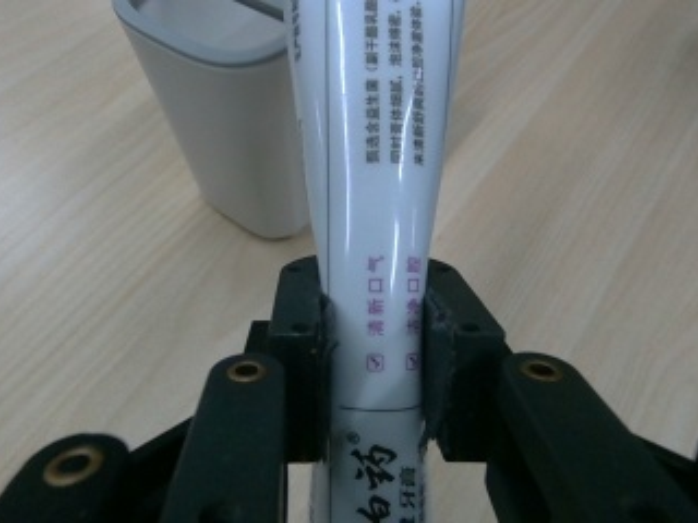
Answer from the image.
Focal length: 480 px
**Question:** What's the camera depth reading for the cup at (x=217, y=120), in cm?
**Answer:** about 17.7 cm

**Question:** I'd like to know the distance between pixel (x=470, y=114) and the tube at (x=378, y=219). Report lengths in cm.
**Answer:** about 24.2 cm

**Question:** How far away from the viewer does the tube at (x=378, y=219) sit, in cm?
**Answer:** about 7.6 cm

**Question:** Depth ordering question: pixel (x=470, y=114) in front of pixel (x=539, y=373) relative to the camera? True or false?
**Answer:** false

